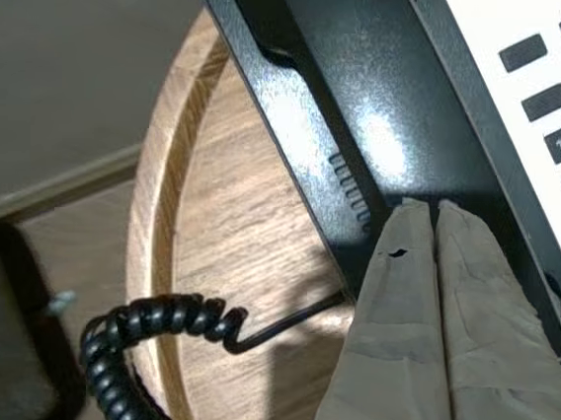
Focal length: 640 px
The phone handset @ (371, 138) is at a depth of 19.9 cm.
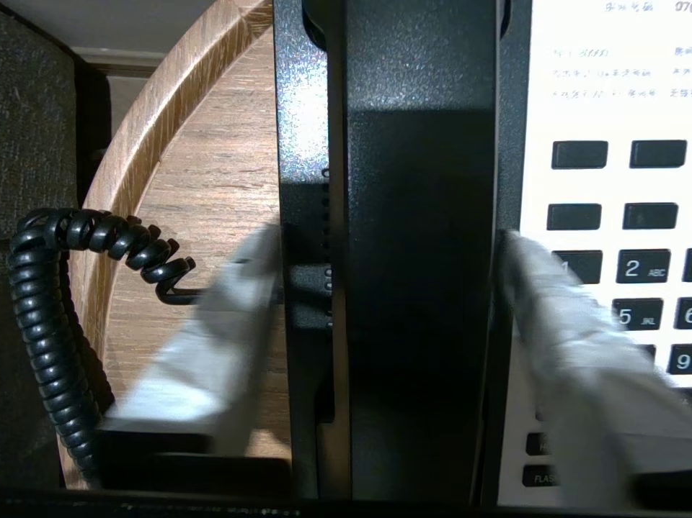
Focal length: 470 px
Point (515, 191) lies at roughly 13.2 cm from the camera.
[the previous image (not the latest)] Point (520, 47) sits 19.4 cm from the camera.
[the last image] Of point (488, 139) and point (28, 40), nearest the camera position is point (488, 139).
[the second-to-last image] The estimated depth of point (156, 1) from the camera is 52.9 cm.
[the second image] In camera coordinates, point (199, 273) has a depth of 18.6 cm.
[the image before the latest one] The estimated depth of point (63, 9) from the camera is 48.8 cm.
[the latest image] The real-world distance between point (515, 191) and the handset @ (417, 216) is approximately 5.7 cm.
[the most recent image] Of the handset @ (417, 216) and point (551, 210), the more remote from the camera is point (551, 210).
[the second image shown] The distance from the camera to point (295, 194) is 12.5 cm.
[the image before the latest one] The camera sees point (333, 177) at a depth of 20.8 cm.
